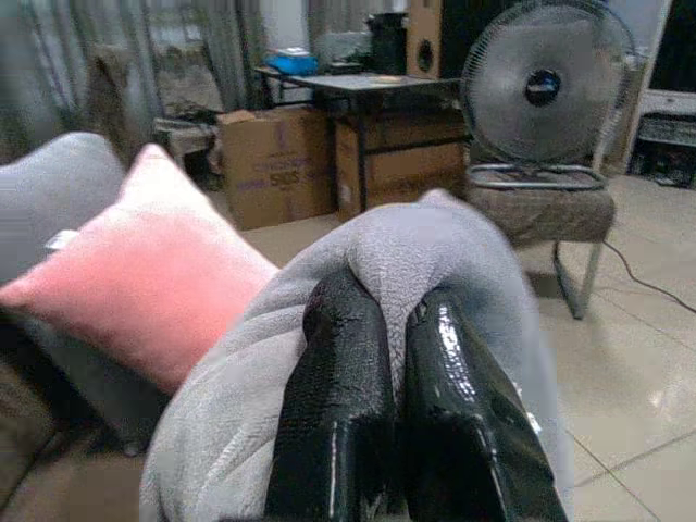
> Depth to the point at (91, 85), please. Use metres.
That's 1.27 metres.
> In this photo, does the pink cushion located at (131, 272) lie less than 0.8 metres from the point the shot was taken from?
yep
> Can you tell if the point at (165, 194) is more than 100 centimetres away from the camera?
nope
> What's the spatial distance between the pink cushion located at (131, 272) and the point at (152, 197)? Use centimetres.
Close to 12 centimetres.
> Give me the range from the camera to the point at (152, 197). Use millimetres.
About 566 millimetres from the camera.
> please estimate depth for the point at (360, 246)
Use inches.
Roughly 3 inches.
